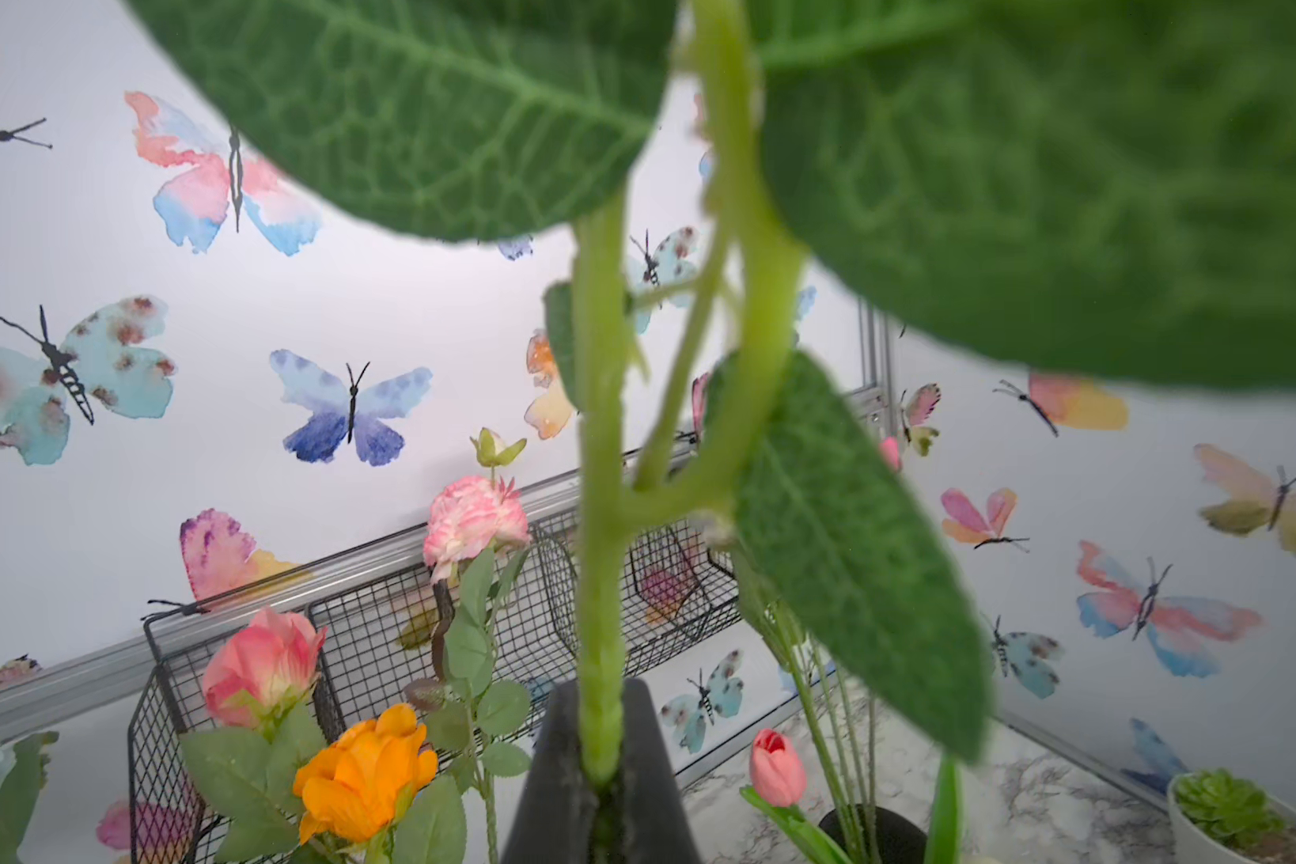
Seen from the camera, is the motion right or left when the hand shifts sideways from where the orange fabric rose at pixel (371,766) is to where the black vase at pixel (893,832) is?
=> right
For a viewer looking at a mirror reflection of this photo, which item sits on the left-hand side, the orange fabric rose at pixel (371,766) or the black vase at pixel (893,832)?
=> the black vase
